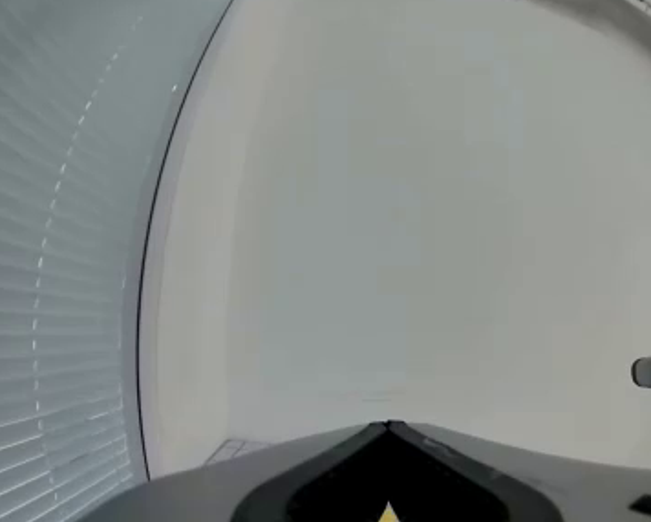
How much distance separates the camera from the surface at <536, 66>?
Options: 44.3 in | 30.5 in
30.5 in
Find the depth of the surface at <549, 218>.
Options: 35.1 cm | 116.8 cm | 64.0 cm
64.0 cm
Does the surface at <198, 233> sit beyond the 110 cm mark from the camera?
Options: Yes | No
No
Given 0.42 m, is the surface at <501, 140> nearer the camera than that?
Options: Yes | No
No
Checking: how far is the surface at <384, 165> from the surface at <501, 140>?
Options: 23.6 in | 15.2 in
15.2 in
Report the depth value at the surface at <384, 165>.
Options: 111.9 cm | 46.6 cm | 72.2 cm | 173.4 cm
72.2 cm
